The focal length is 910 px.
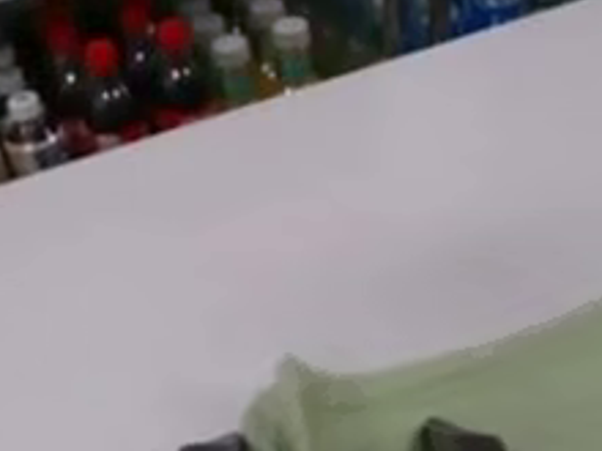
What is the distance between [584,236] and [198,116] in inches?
26.63

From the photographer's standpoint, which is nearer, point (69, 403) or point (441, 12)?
point (69, 403)

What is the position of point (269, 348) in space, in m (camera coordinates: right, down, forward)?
(-0.010, 0.038, 0.279)

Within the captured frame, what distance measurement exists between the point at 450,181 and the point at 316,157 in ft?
0.19

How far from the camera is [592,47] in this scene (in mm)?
415

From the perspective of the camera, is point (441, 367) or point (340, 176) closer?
point (441, 367)

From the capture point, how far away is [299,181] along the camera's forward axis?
352mm

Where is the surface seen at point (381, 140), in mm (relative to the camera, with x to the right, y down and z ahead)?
(33, -34, 369)

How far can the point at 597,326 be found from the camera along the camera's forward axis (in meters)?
0.27

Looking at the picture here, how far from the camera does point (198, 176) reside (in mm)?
364

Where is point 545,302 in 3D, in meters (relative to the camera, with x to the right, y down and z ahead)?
(0.077, 0.024, 0.285)

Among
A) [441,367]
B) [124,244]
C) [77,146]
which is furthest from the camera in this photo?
[77,146]

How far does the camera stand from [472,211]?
0.33m

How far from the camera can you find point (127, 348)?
0.28m

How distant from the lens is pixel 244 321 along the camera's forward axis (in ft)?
0.95

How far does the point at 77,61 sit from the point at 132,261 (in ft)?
2.06

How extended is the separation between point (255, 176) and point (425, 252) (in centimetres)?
8.3

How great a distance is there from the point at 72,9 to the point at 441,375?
0.80 metres

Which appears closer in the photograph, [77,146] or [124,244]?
[124,244]

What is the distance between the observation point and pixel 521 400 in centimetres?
25.4

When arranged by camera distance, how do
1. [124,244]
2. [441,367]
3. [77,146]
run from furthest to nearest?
[77,146]
[124,244]
[441,367]

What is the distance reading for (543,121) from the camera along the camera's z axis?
0.37 m

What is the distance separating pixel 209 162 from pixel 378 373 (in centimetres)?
13.9
